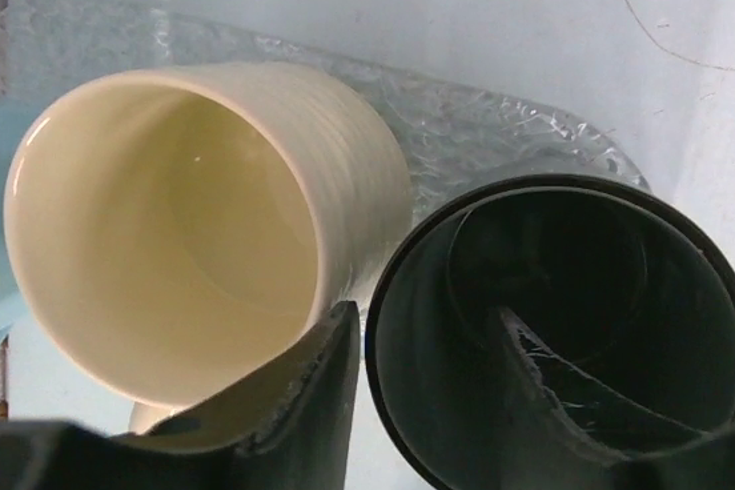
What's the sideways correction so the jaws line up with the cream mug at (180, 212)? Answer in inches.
3.8 inches left.
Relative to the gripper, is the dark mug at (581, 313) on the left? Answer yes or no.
No.
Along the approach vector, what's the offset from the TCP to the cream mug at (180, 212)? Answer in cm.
Around 7.4 centimetres.
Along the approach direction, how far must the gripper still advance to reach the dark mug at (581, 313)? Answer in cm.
Around 3.5 centimetres.
